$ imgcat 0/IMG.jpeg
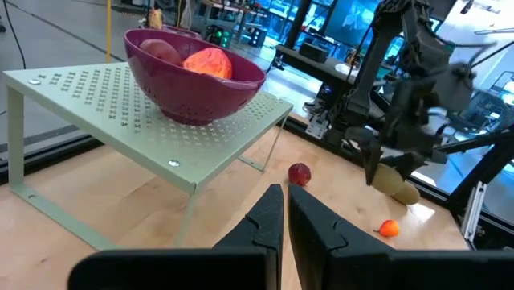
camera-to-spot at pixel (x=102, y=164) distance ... 40.4 centimetres
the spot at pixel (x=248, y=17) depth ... 489.2 centimetres
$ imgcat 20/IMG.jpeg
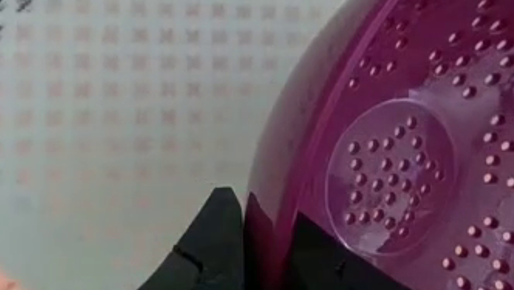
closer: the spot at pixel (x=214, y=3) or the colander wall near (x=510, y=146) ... the colander wall near (x=510, y=146)
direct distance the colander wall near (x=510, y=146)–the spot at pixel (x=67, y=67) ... 15.5 centimetres
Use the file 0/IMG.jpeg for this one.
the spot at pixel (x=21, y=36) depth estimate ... 264.4 centimetres
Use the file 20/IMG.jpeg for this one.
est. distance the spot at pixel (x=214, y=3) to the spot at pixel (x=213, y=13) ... 0.4 centimetres
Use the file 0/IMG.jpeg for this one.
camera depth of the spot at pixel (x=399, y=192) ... 63.4 centimetres
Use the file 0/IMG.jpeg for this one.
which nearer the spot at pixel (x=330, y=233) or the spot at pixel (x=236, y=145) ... the spot at pixel (x=330, y=233)
